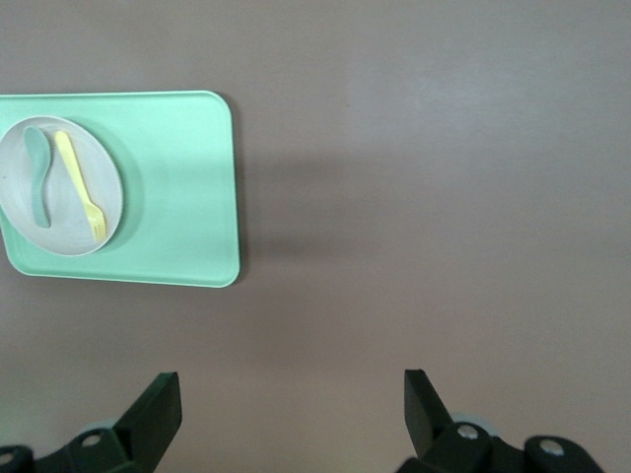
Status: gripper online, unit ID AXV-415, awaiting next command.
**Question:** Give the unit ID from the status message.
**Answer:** AXV-415

**Question:** Estimate the camera's range to the tray at [187, 187]. Answer in centimetres.
**Answer:** 52.0 cm

**Question:** If you measured straight from point [136, 77] to point [295, 88] with a ruler, what would you get, in centimetres?
**Answer:** 21.2 cm

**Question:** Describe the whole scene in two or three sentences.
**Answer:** A mint green tray lies on a plain grey-brown surface, partly cut off by the left edge of the view. On it is a round, pale grey plate holding a yellow fork and a green utensil. Two black gripper fingers reach in from the bottom of the picture, and the rest of the surface is empty.

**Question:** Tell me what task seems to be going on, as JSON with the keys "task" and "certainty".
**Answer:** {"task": "setting or clearing tableware on a tray", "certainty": "medium"}

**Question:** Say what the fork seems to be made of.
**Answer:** Yellow plastic

